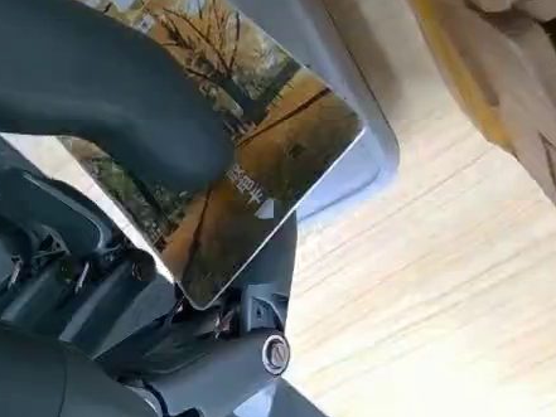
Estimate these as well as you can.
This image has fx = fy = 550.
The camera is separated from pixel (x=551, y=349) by 26.9 cm.
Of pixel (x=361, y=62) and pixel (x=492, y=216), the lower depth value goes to pixel (x=361, y=62).
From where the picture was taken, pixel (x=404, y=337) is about 26.0 cm away.
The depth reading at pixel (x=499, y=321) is 25.8 cm.
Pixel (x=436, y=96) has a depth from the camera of 20.0 cm.
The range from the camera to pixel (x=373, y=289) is 24.4 cm.
